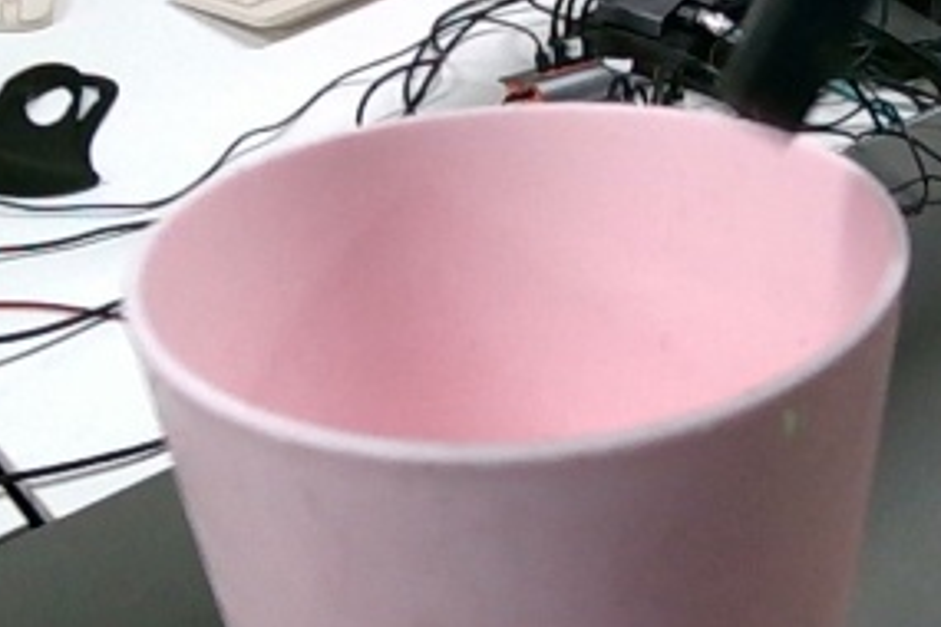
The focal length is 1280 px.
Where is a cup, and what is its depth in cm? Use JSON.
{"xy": [520, 381], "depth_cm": 16.0}
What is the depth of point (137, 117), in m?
0.982
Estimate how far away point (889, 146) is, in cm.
105.6
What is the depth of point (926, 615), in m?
0.678
